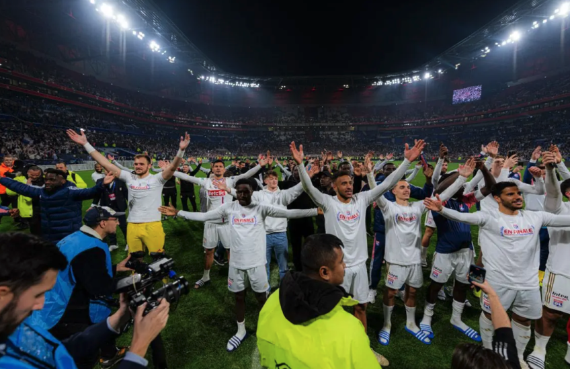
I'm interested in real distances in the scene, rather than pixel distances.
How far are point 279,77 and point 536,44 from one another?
4525 centimetres

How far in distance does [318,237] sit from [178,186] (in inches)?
761

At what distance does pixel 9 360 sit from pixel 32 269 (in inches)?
14.7

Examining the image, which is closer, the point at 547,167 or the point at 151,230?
the point at 547,167

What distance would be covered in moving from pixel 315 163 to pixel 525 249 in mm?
4231

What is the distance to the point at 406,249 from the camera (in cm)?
401

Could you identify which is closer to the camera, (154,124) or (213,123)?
(154,124)

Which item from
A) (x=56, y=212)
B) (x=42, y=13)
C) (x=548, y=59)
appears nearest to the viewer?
(x=56, y=212)

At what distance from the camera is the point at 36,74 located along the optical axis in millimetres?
30406

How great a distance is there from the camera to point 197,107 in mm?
59490

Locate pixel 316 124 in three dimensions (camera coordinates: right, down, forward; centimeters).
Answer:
(805, -1504, 6406)

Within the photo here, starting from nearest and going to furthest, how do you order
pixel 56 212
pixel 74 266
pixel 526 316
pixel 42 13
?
pixel 74 266
pixel 526 316
pixel 56 212
pixel 42 13

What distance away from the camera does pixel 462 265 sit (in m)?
4.32

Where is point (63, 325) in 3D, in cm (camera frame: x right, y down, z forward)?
(-235, 150, 266)

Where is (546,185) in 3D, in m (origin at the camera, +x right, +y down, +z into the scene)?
(3.84, 0.01, 3.74)

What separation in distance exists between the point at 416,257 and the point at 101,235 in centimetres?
438

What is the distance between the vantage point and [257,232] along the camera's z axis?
4007mm

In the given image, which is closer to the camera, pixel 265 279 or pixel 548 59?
pixel 265 279

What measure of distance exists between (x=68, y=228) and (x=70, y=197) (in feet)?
1.97

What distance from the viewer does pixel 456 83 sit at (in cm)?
5511

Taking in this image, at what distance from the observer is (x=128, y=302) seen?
1.96m

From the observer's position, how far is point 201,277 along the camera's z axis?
6.05 metres

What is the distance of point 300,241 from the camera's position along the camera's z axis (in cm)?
567
